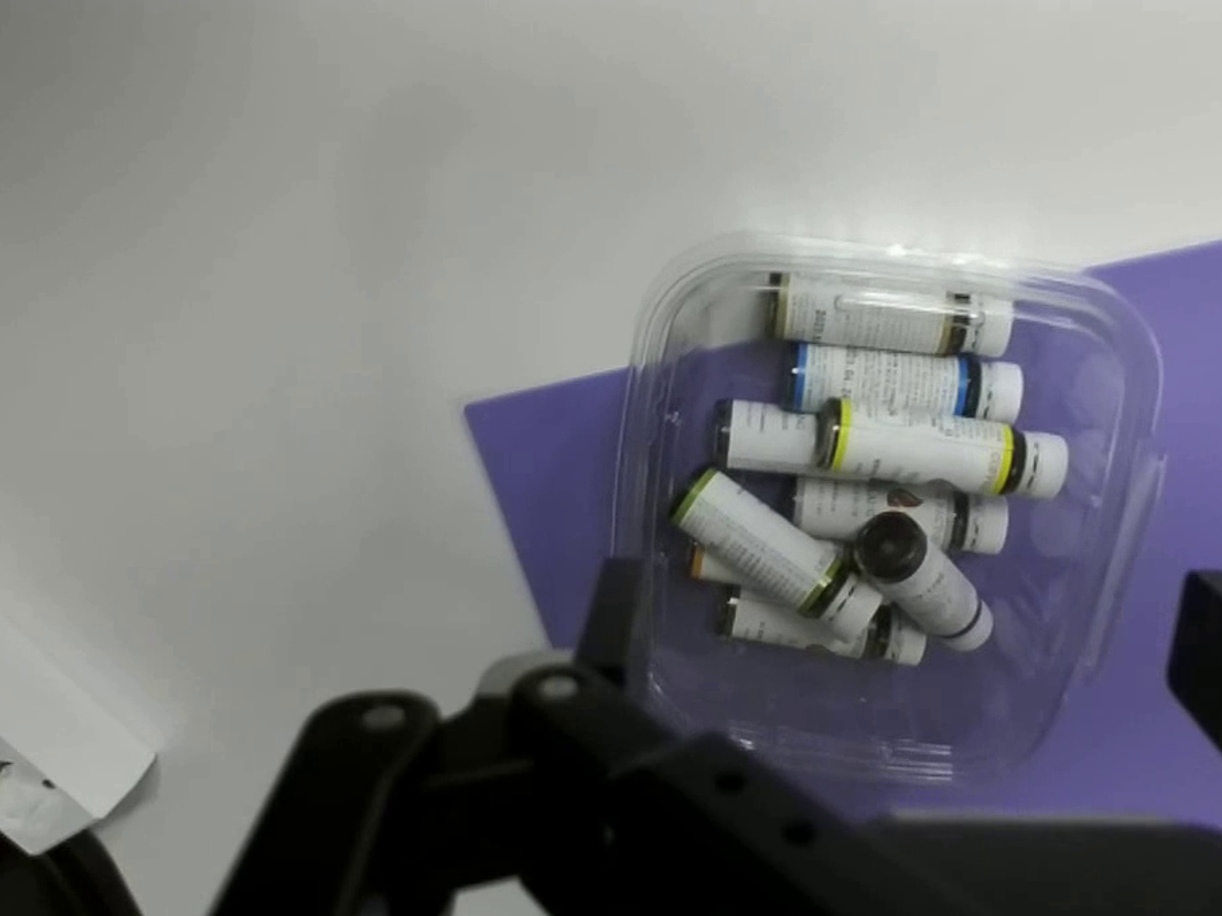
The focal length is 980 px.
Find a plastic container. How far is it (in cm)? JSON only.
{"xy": [944, 720], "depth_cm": 41.1}
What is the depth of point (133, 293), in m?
0.350
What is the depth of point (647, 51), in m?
0.306
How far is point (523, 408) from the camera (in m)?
0.360
